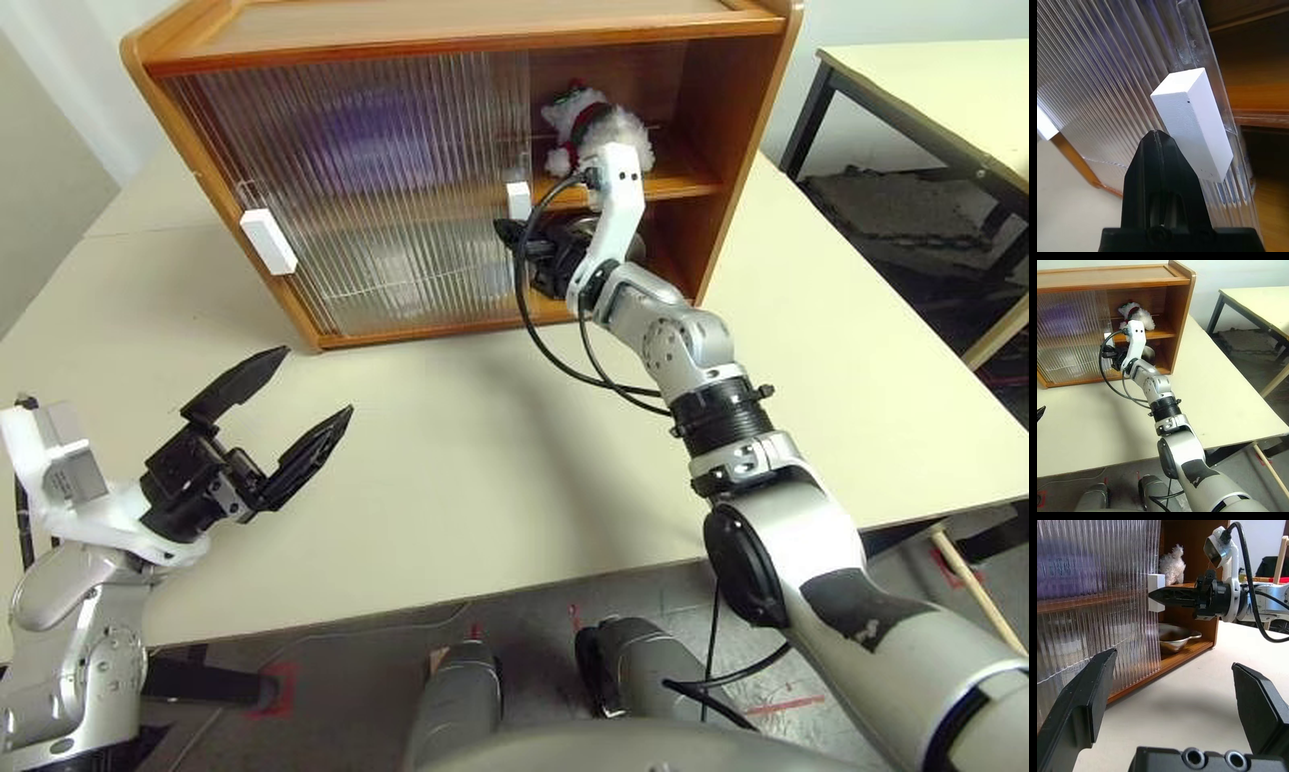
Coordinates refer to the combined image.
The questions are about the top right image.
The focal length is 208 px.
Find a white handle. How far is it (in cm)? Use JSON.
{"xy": [1194, 120], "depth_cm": 8.3}
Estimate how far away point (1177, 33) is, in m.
0.092
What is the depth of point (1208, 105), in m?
0.086
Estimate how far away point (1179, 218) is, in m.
0.066
